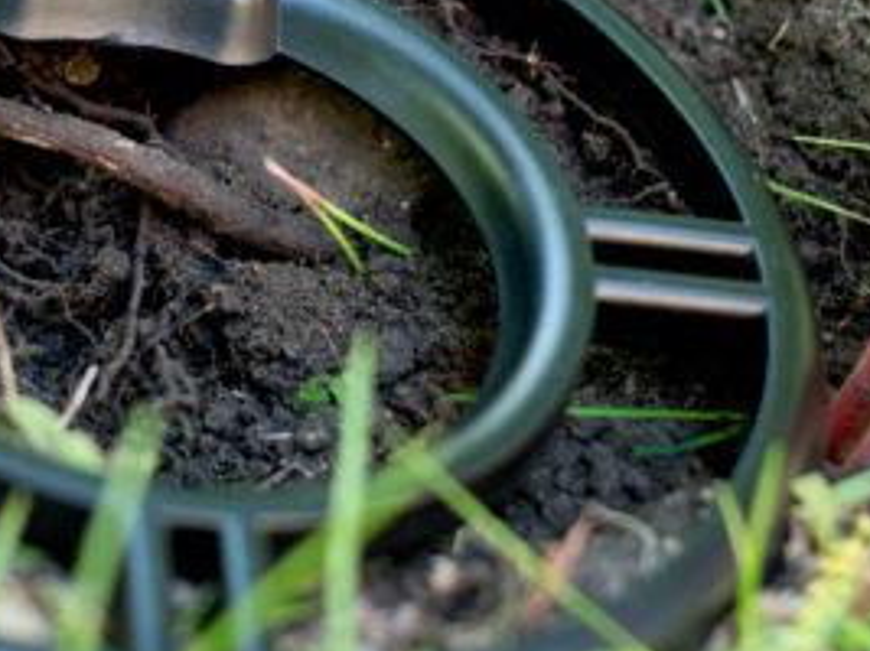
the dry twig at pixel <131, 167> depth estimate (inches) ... 21
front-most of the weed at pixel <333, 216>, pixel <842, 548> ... pixel <842, 548>
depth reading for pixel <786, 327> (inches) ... 19
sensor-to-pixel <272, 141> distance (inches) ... 22
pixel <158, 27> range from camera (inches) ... 20
